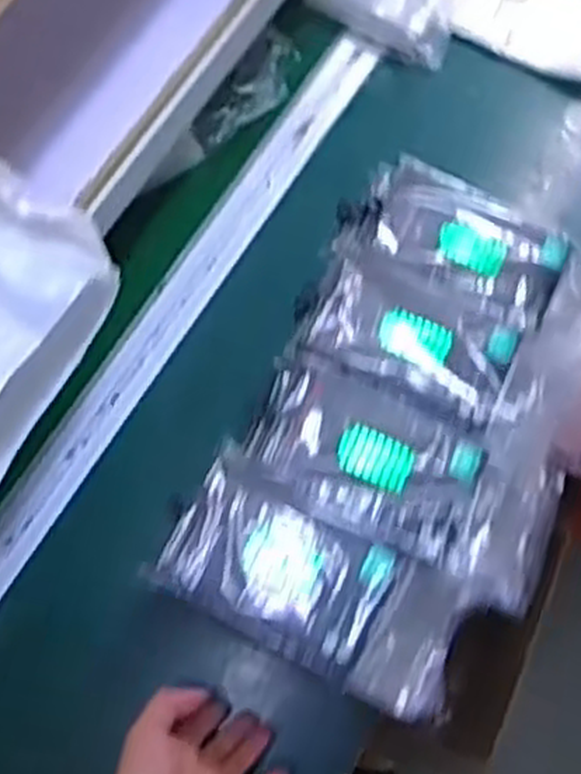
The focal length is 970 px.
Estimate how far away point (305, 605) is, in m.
0.59
